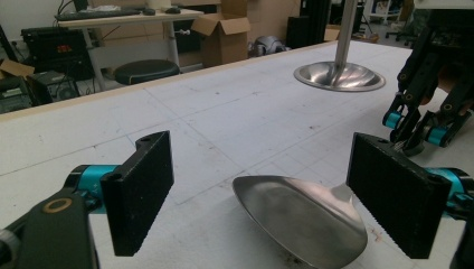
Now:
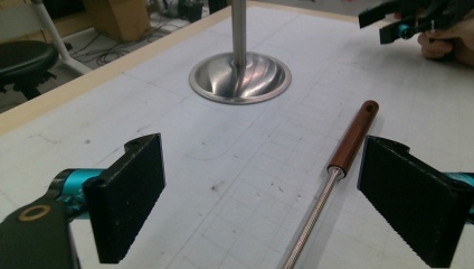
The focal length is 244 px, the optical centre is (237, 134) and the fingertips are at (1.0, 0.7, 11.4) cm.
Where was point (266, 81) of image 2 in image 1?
[362, 81]
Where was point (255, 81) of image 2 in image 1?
[351, 79]
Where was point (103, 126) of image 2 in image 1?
[228, 87]
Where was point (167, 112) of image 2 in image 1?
[275, 87]
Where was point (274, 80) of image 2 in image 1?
[370, 81]
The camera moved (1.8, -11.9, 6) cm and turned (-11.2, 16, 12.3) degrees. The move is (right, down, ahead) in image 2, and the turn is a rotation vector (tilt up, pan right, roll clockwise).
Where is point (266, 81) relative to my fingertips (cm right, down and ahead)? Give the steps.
In image 1: (362, 81)
Lens distortion: small
Without the rotation = (362, 81) rotated by (11.2, -16, -12.3) degrees = (273, 17)
Parallax in y = 17 - 81 = -64 px
Pixels from centre = 17 - 134 = -117 px
Depth = (focal length * move down - pixels from centre * move ahead) / parallax = (244 * (-11.9) - (-117) * 6) / (-64) = (-2903.6 - (-702)) / (-64) = -2201.6 / (-64) = 34.4 cm
Right of the camera = (x - centre x) * depth / focal length = (266 - 237) * 34.4 / 244 = 4.1 cm
Down from the camera = (y - centre y) * depth / focal length = (81 - 134) * 34.4 / 244 = -7.5 cm
Offset = (right, down, depth) - fingertips = (4.1, -7.5, 34.4) - (1.0, 0.7, 11.4) = (3.1, -8.2, 23.0) cm
Would closing now pinch that exact spot? no
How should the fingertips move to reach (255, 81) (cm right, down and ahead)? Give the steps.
In image 1: (351, 79)
Lens distortion: small
Without the rotation = (351, 79) rotated by (11.2, -16, -12.3) degrees = (262, 16)
Parallax in y = 16 - 81 = -65 px
Pixels from centre = 16 - 134 = -118 px
Depth = (focal length * move down - pixels from centre * move ahead) / parallax = (244 * (-11.9) - (-118) * 6) / (-65) = (-2903.6 - (-708)) / (-65) = -2195.6 / (-65) = 33.8 cm
Right of the camera = (x - centre x) * depth / focal length = (255 - 237) * 33.8 / 244 = 2.5 cm
Down from the camera = (y - centre y) * depth / focal length = (81 - 134) * 33.8 / 244 = -7.3 cm
Offset = (right, down, depth) - fingertips = (2.5, -7.3, 33.8) - (1.0, 0.7, 11.4) = (1.5, -8.0, 22.4) cm
Would closing now pinch that exact spot? no
